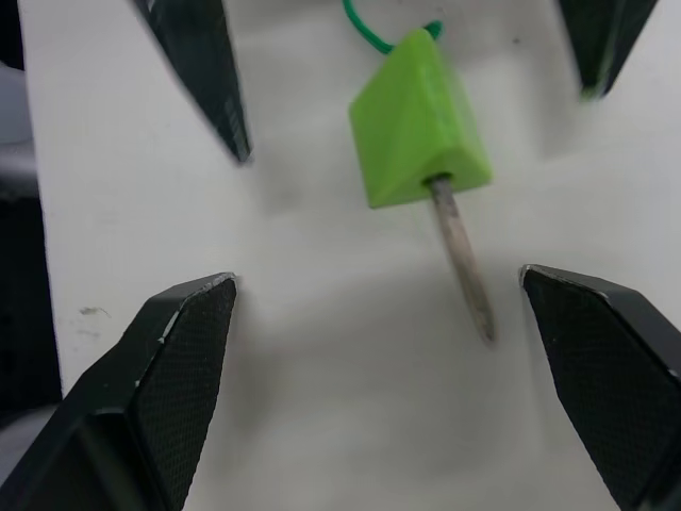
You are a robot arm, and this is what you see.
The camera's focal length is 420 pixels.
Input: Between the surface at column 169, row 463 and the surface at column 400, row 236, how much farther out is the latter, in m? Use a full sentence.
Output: The additional distance from the camera to the surface at column 400, row 236, beyond the surface at column 169, row 463, is 0.043 m.
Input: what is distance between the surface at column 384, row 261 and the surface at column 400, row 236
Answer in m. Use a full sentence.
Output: As the crow flies, the surface at column 384, row 261 to the surface at column 400, row 236 is 0.008 m.
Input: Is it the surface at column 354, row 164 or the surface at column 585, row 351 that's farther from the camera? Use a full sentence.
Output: Between the surface at column 354, row 164 and the surface at column 585, row 351, the object deeper in the scene is the surface at column 354, row 164.
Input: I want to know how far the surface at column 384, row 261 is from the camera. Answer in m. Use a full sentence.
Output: The camera sees the surface at column 384, row 261 at a depth of 0.106 m.
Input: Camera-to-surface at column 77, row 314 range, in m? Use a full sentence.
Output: The z-distance from the camera to the surface at column 77, row 314 is 0.110 m.
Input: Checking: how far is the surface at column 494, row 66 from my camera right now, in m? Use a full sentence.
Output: The distance between the lens and the surface at column 494, row 66 is 0.115 m.
